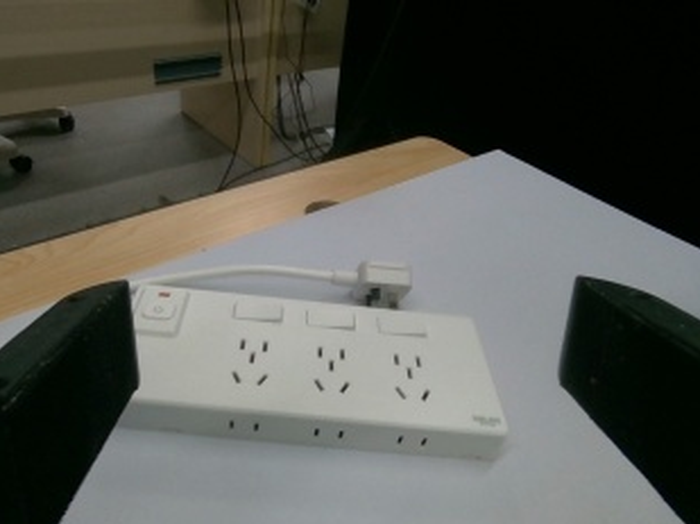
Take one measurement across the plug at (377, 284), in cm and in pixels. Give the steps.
Real size ≈ 3.6 cm
Edges: (356, 284), (411, 284)
Size in pixels = 411 - 356 = 55 px
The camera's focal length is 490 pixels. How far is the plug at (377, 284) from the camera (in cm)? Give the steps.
Distance = focal length × real size / size in pixels = 490 × 3.6 / 55 = 32.1 cm
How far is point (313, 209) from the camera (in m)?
0.483
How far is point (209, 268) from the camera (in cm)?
33.8
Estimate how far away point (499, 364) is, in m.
0.319
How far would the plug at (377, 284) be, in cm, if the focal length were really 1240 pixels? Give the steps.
Distance = focal length × real size / size in pixels = 1240 × 3.6 / 55 = 81.2 cm
